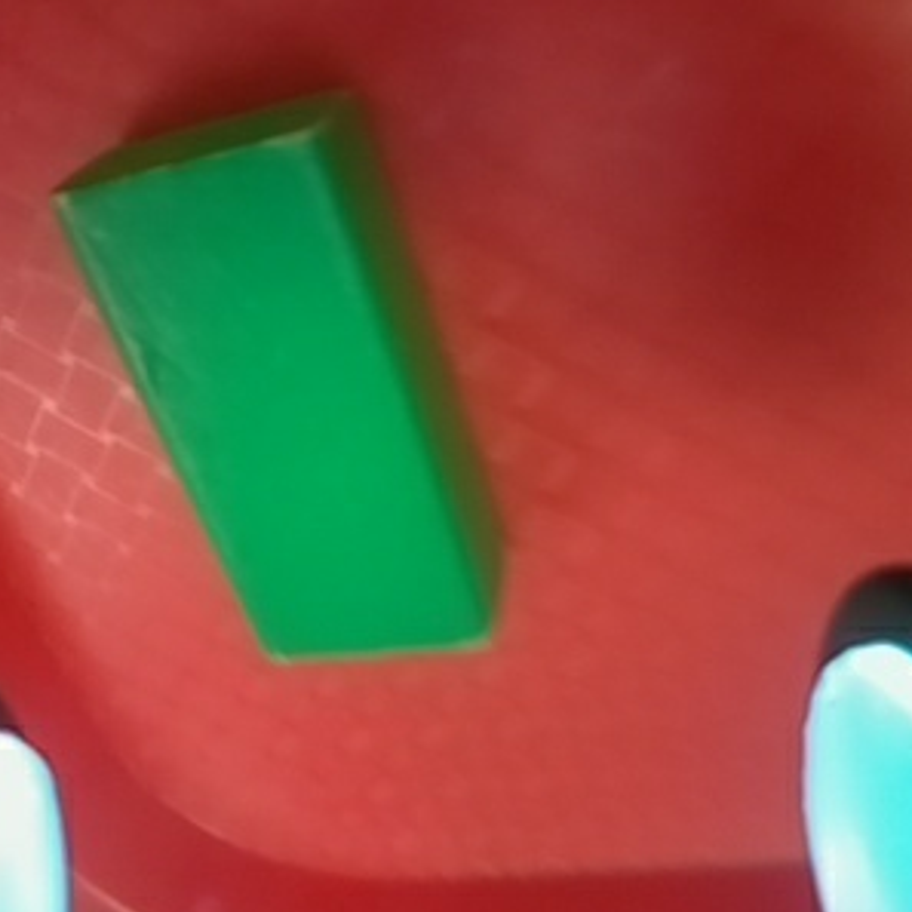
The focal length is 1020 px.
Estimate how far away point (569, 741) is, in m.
0.14
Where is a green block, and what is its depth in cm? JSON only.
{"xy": [293, 376], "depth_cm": 10.1}
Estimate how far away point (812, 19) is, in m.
0.09
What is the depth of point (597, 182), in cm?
10.1
